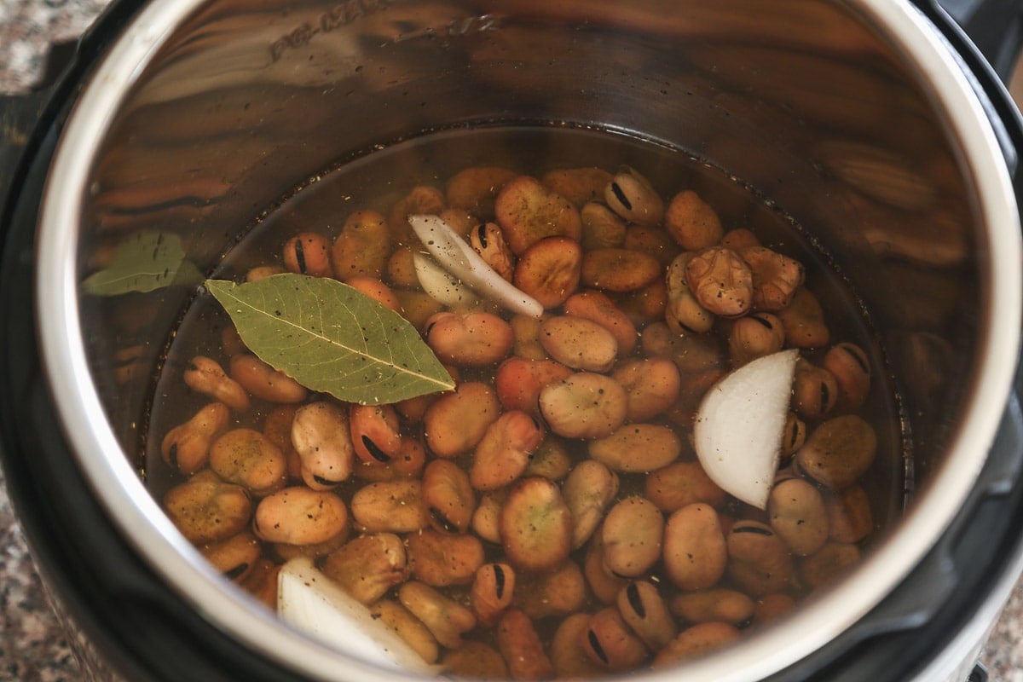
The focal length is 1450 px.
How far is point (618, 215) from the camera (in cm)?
40.8
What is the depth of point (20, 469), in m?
0.29
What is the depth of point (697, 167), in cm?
42.5
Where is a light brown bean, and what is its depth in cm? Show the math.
Position in the image: (300, 517)
Edge pixels: (252, 518), (347, 516)
Size in the image = √((347 − 252)² + (518 − 516)²) = 95 px
True size ≈ 2.3 cm
Distance from the camera = focal length × true size ÷ size in the image = 1450 × 2.3 ÷ 95 = 35.1 cm
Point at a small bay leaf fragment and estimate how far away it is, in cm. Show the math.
Position in the image: (332, 338)
Edge pixels: (205, 286), (453, 386)
Size in the image = √((453 − 205)² + (386 − 286)²) = 267 px
True size ≈ 7.0 cm
Distance from the camera = focal length × true size ÷ size in the image = 1450 × 7.0 ÷ 267 = 38.0 cm
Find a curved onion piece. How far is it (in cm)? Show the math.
Position in the image: (746, 426)
Edge pixels: (727, 492), (768, 355)
Size in the image = √((768 − 727)² + (492 − 355)²) = 143 px
True size ≈ 3.7 cm
Distance from the camera = focal length × true size ÷ size in the image = 1450 × 3.7 ÷ 143 = 37.5 cm
